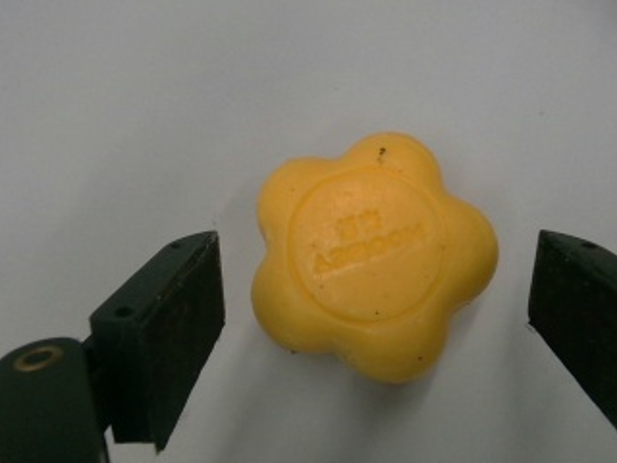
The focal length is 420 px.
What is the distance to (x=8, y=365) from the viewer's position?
0.06 metres

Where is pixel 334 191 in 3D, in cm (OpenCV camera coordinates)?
(0.7, -1.0, 10.3)

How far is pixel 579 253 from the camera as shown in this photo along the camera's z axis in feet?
0.26

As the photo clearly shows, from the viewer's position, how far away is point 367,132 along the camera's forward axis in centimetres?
14.2

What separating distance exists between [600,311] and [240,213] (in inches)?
4.14

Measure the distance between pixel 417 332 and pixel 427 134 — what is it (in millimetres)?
74

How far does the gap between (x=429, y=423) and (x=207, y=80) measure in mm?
138

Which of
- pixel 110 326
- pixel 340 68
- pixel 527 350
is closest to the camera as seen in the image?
pixel 110 326

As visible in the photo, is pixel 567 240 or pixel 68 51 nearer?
pixel 567 240

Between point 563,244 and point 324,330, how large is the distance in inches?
2.17

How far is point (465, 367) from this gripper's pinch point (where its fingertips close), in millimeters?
46

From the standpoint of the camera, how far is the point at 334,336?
0.10m

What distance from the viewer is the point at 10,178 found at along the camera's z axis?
6.21 inches

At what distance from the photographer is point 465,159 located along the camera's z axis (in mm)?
135

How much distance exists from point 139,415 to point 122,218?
0.310ft

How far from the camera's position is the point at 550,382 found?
117 mm

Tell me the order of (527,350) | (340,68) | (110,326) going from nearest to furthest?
1. (110,326)
2. (527,350)
3. (340,68)

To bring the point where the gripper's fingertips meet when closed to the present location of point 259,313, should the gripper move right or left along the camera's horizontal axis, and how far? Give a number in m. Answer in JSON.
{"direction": "left", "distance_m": 0.029}

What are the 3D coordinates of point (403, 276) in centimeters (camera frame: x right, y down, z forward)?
(2.2, 1.1, 9.6)

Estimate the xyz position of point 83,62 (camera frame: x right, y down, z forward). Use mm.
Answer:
(-87, -65, 166)

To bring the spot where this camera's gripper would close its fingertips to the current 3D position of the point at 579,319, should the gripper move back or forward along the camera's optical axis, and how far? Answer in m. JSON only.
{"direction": "back", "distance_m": 0.034}

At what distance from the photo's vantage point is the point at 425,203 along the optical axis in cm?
10.0

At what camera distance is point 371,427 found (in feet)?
0.40

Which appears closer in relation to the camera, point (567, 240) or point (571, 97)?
point (567, 240)

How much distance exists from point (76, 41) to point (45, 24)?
0.02 meters

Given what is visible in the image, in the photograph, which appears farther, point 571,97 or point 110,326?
point 571,97

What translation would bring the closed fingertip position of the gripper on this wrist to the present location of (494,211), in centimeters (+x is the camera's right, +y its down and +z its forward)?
(4.3, -1.3, 1.9)
